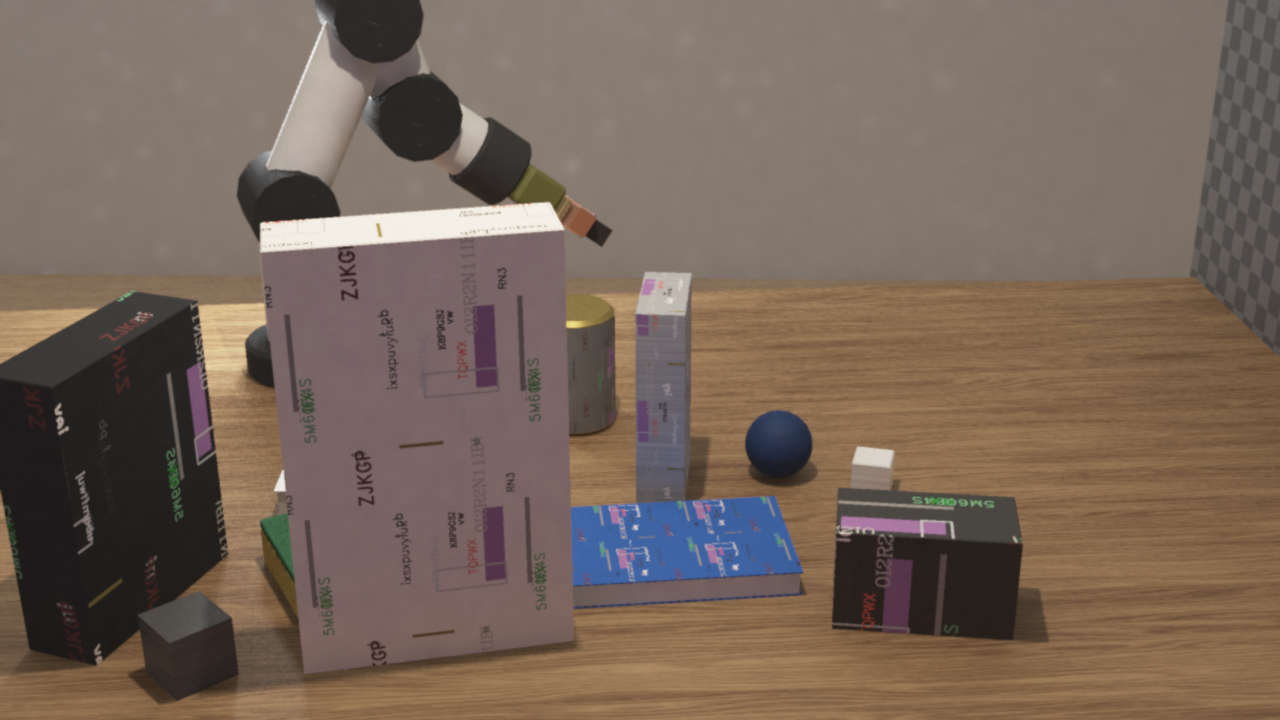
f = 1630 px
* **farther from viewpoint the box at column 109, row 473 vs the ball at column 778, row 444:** ball
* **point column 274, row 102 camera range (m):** 4.28
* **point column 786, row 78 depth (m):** 4.21
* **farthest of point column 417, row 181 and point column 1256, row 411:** point column 417, row 181
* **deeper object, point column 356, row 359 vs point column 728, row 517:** point column 728, row 517
